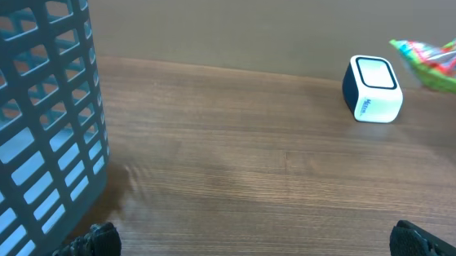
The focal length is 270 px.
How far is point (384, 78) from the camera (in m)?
0.504
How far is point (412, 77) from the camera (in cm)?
64.0
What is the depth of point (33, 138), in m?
0.195
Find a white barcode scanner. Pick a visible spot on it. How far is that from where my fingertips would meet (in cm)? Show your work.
Where the fingertips would meet: pixel (254, 237), depth ≈ 9.5 cm
White barcode scanner: pixel (373, 94), depth ≈ 48.0 cm
Ahead = object depth - fingertip depth = 48.0 - 9.5 = 38.5 cm
Right of the fingertips ≈ 21.2 cm
Down from the fingertips ≈ -12.2 cm
Total distance = sqrt(ahead^2 + right^2 + down^2) = sqrt(38.5^2 + 21.2^2 + (-12.2)^2) = 45.6 cm
